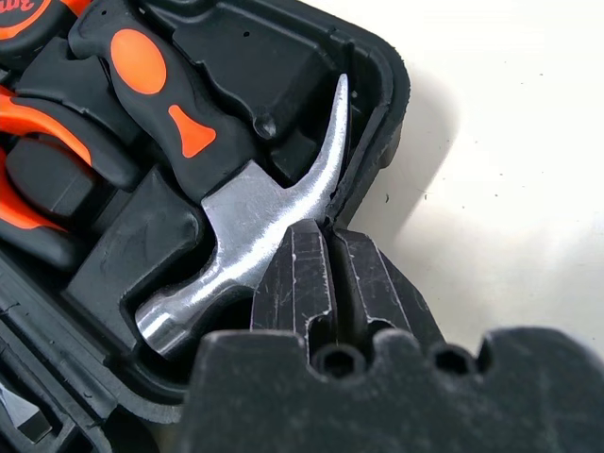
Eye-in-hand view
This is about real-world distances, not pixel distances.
From pixel 300,192 to pixel 442,245 it is 2.1 inches.
In camera coordinates, pixel 36,233 has a depth of 5.2 inches.
The scene depth at pixel 300,192 is 4.2 inches.
Pixel 36,233 and pixel 547,208 are 6.9 inches apart.
The 3D distance between pixel 484,307 and pixel 139,110 comes to 5.3 inches.
